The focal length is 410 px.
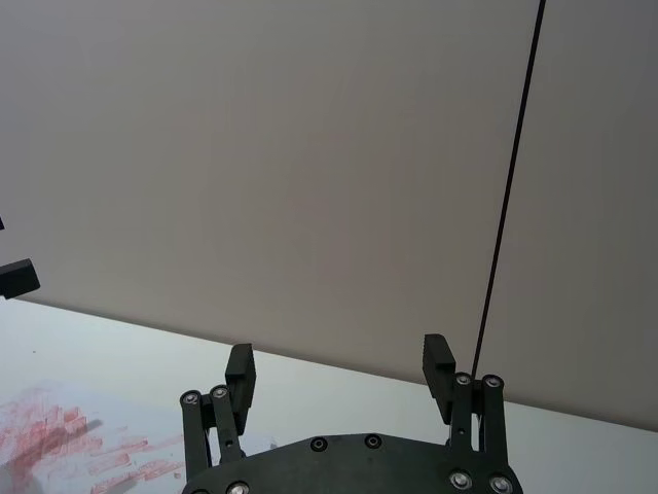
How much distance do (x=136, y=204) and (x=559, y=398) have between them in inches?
20.65

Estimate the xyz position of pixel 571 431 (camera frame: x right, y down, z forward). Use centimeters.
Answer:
(23.8, 18.0, 39.2)

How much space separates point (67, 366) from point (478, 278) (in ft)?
1.550

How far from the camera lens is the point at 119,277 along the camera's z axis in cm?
53.9

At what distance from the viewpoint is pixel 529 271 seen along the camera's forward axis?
37.2 cm

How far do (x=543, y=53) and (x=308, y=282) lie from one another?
0.999 ft

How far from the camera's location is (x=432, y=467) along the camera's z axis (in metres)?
0.094

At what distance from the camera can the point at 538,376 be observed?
41.7 centimetres

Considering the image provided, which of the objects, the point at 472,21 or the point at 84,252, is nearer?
the point at 472,21

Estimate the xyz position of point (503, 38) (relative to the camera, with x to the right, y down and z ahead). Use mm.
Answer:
(131, -156, 299)

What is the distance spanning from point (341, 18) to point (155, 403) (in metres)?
0.412

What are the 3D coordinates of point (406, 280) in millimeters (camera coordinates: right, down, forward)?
(82, 34, 420)

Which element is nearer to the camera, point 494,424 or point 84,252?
point 494,424

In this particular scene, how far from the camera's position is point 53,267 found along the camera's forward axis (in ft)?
1.861

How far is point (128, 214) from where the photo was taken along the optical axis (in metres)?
0.499

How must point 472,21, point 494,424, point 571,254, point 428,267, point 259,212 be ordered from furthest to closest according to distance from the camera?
point 259,212, point 428,267, point 571,254, point 472,21, point 494,424

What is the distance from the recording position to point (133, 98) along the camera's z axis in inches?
16.84

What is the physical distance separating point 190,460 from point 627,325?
401mm

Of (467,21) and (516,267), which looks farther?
(516,267)

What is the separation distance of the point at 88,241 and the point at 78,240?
0.69 inches

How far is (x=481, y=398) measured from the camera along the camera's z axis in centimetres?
13.8

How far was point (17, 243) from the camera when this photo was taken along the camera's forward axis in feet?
1.868

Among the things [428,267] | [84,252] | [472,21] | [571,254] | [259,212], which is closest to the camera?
[472,21]
